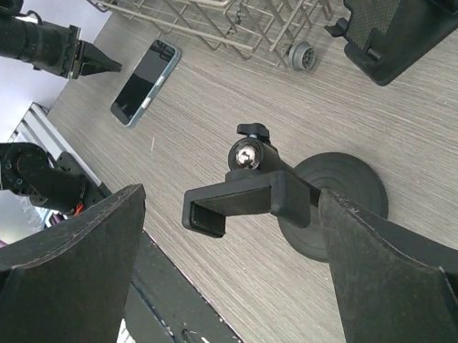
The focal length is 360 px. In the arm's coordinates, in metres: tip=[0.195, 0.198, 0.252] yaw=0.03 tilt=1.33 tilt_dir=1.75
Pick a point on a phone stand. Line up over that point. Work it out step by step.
Phone stand: pixel (260, 185)
Spot straight below the gripper: (274, 217)
Error right in the picture ≈ -0.005 m
Error up in the picture ≈ 0.017 m
Picture right, in the arm's axes = (cos(yaw), sin(yaw)) = (cos(0.03), sin(0.03)) = (1.000, 0.030)
Picture up, in the arm's axes = (-sin(yaw), cos(yaw)) = (-0.030, 1.000)
Move = error right × picture right + error up × picture up = -0.005 × (1.000, 0.030) + 0.017 × (-0.030, 1.000) = (-0.006, 0.017) m
Target = tip + move = (0.195, 0.198) + (-0.006, 0.017) = (0.189, 0.215) m
Length of the move = √((-0.006)² + 0.017²) = 0.018 m
Lined up before the move (within 0.02 m)? 0.018 < 0.02, so yes
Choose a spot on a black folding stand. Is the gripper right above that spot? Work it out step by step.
Black folding stand: pixel (376, 34)
Spot straight below the gripper: (274, 217)
Error right in the picture ≈ 0.056 m
Error up in the picture ≈ 0.192 m
Picture right, in the arm's axes = (cos(yaw), sin(yaw)) = (cos(0.03), sin(0.03)) = (1.000, 0.030)
Picture up, in the arm's axes = (-sin(yaw), cos(yaw)) = (-0.030, 1.000)
Move = error right × picture right + error up × picture up = 0.056 × (1.000, 0.030) + 0.192 × (-0.030, 1.000) = (0.050, 0.194) m
Target = tip + move = (0.195, 0.198) + (0.050, 0.194) = (0.245, 0.392) m
Length of the move = √(0.050² + 0.194²) = 0.200 m
Lined up (within 0.02 m)? 0.200 ≥ 0.02, so no
